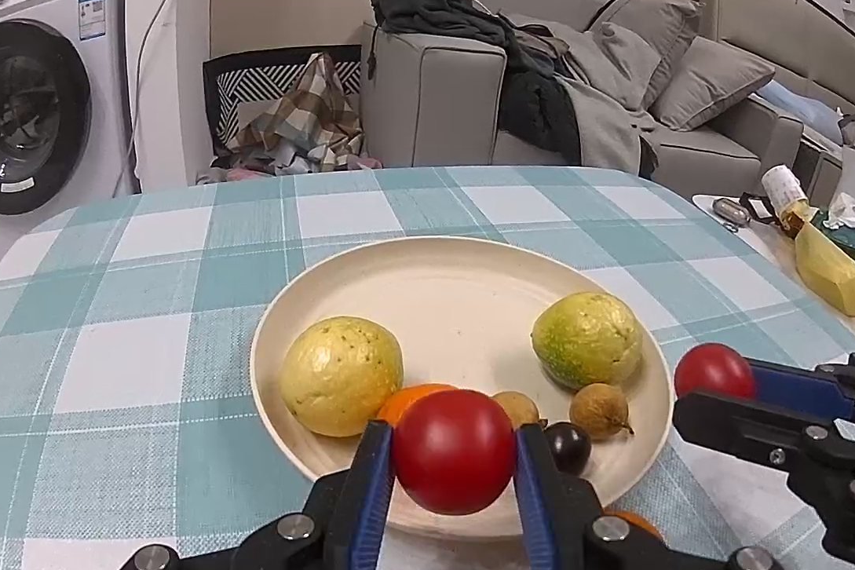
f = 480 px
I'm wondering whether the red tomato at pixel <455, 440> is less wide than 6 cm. yep
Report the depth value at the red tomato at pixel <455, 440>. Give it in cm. 9.8
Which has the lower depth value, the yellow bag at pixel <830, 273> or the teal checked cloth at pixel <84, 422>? teal checked cloth
